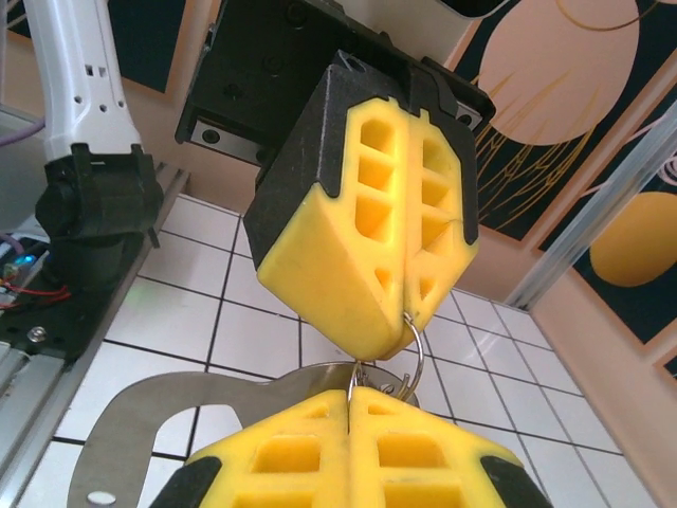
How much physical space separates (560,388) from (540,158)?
0.396m

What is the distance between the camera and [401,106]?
0.113 m

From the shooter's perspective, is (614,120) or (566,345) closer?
(614,120)

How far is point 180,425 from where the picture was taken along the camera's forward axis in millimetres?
354

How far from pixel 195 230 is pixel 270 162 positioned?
0.466 metres

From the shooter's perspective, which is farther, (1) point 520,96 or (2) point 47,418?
(1) point 520,96

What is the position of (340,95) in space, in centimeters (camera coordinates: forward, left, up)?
(10.1, 0.0, 3.9)

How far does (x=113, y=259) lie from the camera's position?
15.71 inches

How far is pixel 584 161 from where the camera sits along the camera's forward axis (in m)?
0.749

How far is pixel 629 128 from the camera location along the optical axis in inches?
28.31

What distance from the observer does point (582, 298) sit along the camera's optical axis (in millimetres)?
794

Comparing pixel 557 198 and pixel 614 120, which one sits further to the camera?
pixel 557 198

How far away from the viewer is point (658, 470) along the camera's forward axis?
59.5 cm

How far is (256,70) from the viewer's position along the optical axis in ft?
0.400

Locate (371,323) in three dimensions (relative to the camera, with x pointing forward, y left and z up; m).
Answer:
(0.093, -0.007, -0.014)

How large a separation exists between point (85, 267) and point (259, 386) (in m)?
0.199

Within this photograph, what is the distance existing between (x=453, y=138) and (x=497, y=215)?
73.2cm

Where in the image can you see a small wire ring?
(418,354)
